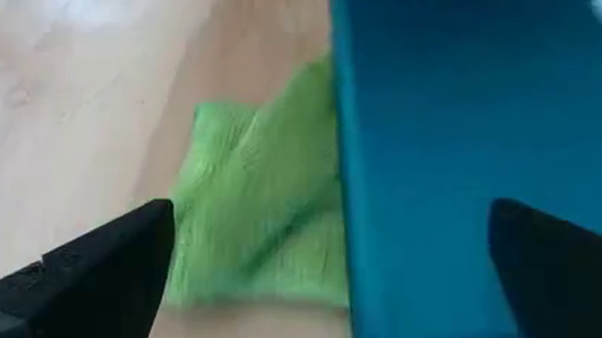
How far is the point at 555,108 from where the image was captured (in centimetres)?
12.9

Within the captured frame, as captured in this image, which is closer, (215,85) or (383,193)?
(383,193)

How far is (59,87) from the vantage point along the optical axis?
0.704ft

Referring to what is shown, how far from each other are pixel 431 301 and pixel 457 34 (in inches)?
3.61

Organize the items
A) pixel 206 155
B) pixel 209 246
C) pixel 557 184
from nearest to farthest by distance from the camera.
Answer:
pixel 557 184 < pixel 209 246 < pixel 206 155

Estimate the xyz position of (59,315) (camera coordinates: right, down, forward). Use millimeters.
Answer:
(-32, 19, 63)

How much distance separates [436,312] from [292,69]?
0.118 meters

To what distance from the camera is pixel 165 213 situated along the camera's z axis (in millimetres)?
100

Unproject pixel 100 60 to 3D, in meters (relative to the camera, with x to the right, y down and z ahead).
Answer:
(-0.096, -0.052, 0.221)

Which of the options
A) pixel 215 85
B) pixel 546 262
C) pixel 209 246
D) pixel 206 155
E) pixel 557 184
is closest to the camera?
pixel 546 262

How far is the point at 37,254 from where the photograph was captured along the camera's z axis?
15.8 centimetres

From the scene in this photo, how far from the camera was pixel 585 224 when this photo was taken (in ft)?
0.357

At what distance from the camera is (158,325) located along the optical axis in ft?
0.449

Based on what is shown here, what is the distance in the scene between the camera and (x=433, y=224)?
0.117 m

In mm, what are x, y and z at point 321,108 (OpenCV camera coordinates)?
(7, -21, 163)

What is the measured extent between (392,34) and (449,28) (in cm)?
1.9

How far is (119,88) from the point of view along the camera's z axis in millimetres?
206

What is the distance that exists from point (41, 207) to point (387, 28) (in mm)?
140

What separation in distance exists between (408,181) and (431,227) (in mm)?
14

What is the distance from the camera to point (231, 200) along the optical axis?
0.146m

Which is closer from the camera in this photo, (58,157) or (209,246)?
(209,246)

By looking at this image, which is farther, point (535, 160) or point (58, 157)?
point (58, 157)

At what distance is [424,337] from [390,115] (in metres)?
0.064
